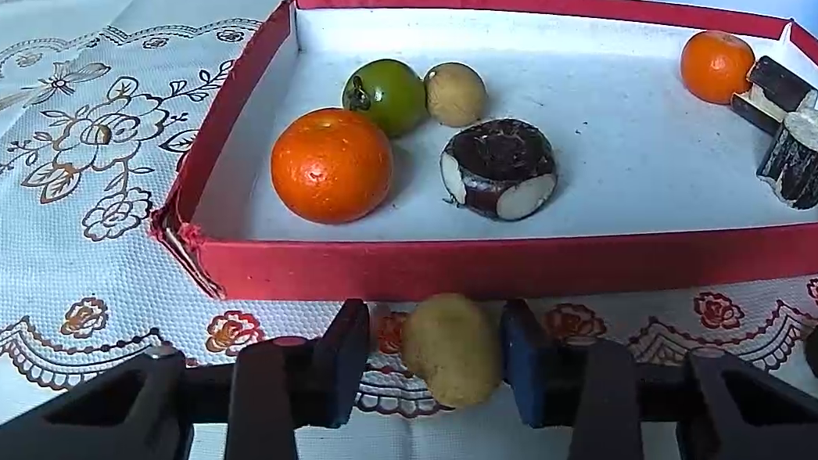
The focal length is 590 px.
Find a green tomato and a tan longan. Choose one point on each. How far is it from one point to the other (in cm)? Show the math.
Green tomato: at (386, 95), depth ≈ 23.8 cm
Tan longan: at (453, 350), depth ≈ 13.6 cm
Difference in the image plane ≈ 7.8 cm
Depth difference = 23.8 - 13.6 = 10.2 cm
Straight-line distance = sqrt(difference in the image plane^2 + depth difference^2) = sqrt(7.8^2 + 10.2^2) = 12.8 cm
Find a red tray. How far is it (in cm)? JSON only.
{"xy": [519, 264], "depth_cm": 16.7}
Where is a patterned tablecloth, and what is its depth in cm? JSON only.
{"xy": [11, 162], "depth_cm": 23.3}
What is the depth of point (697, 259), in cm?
17.5
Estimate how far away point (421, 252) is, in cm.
16.0
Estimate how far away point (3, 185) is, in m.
0.218
